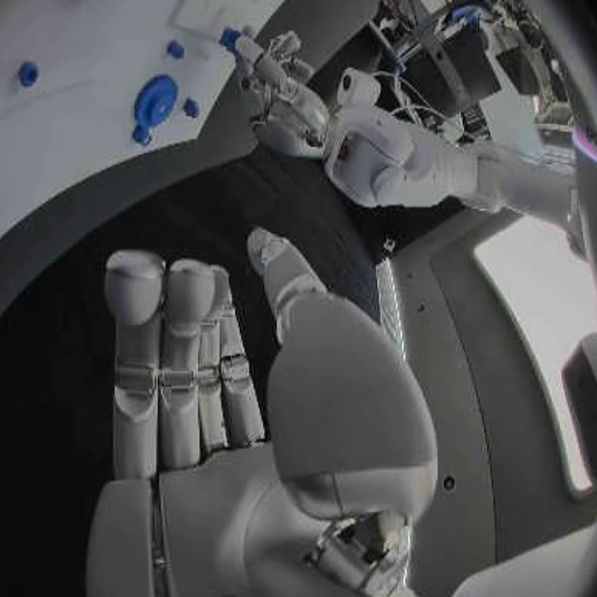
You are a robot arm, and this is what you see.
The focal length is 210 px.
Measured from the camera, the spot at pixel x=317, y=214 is 1821 millimeters away.
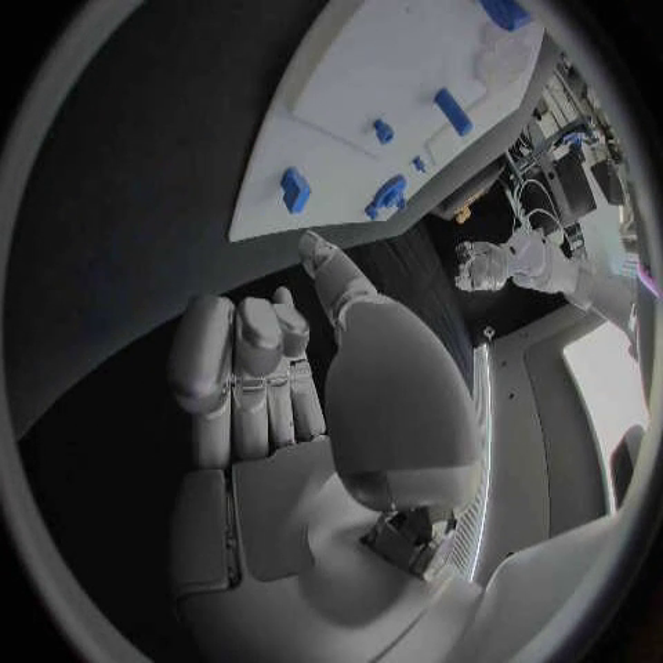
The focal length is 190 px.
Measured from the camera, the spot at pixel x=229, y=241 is 164 millimeters away.
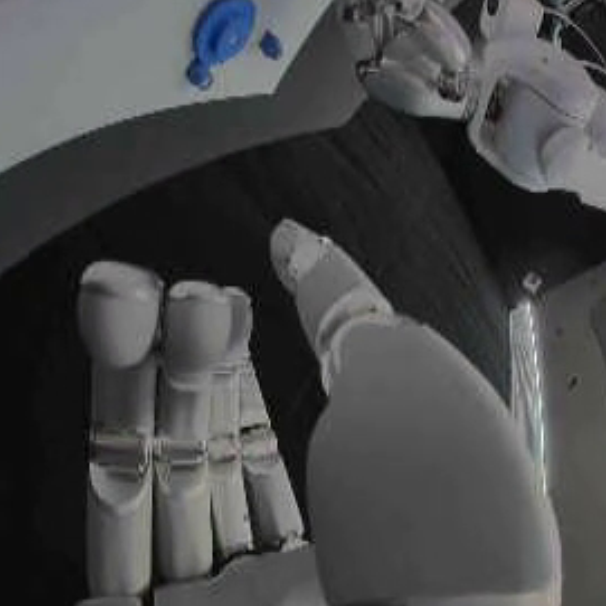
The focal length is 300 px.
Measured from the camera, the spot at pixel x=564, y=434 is 1231 millimeters away.
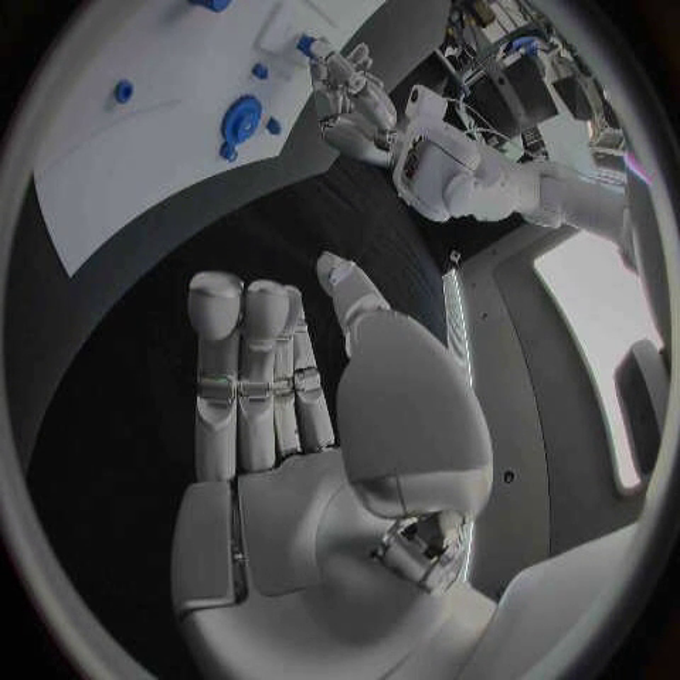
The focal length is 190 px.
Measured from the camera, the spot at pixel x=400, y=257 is 1618 millimeters away.
